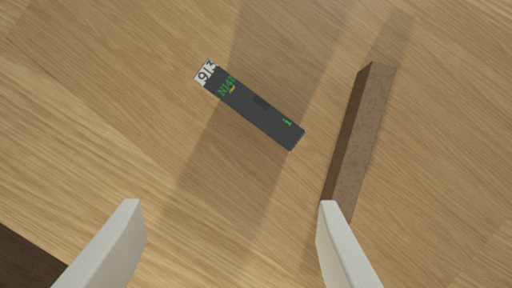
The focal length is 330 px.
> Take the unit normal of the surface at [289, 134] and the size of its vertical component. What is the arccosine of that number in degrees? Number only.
0
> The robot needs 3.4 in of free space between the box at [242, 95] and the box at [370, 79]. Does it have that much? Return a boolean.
false
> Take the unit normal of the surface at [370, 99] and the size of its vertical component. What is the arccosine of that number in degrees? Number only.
0
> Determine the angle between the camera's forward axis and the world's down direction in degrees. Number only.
4
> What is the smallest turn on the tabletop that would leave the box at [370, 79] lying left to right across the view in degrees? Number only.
74
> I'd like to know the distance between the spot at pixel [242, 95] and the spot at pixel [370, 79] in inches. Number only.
5.1
